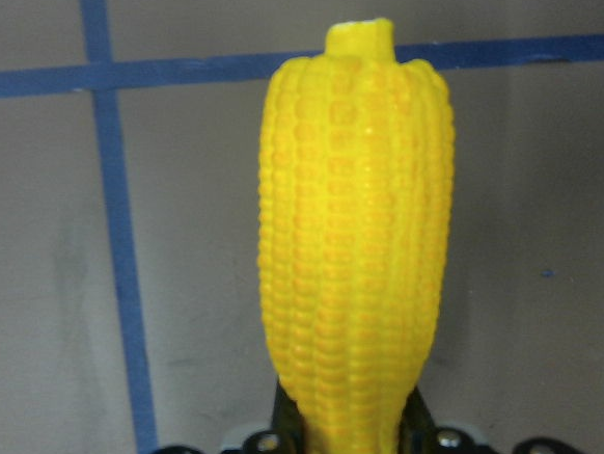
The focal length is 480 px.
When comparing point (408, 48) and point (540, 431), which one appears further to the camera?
point (540, 431)

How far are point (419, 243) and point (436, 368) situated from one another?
108 mm

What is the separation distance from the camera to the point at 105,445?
0.219 m

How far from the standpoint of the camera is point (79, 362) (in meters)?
0.213

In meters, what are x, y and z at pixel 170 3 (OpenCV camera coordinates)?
(-0.052, -0.088, 0.190)

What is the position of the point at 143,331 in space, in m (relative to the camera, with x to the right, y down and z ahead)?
(-0.069, 0.046, 0.210)

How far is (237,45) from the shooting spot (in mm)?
192

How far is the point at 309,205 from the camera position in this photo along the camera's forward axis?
0.121 m

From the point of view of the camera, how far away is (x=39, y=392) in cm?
21.5

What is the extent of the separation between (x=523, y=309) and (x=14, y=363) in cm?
22.4

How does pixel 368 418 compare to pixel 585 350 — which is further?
pixel 585 350

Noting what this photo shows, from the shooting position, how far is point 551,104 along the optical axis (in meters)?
0.193

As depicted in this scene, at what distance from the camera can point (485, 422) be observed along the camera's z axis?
21.4 centimetres

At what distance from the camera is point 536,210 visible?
20.0 centimetres

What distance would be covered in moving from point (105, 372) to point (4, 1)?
15.8 centimetres

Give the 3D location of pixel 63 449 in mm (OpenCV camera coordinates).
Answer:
(-108, 101, 220)

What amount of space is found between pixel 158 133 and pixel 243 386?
11.5 cm

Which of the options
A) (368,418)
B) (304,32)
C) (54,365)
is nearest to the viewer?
(368,418)

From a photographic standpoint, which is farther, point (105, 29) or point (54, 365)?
point (54, 365)

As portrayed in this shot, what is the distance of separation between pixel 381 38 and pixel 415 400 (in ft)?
0.321

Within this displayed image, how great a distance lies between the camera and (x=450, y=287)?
20.4 centimetres

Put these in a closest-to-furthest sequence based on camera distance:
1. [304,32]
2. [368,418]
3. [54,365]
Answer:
[368,418]
[304,32]
[54,365]

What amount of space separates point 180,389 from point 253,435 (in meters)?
0.110
